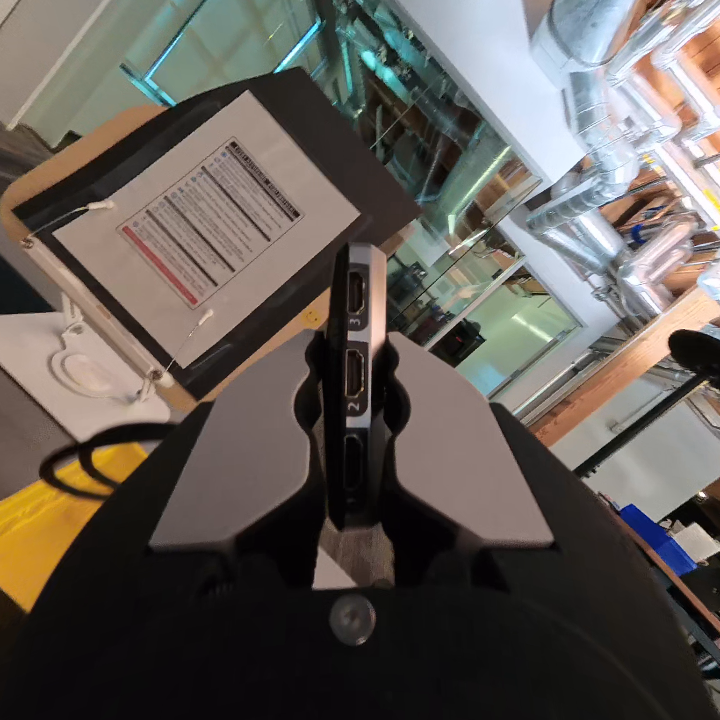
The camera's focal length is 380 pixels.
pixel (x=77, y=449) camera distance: 0.229 m
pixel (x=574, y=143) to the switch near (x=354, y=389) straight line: 3.093 m
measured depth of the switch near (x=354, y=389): 0.111 m
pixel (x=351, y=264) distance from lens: 0.117 m
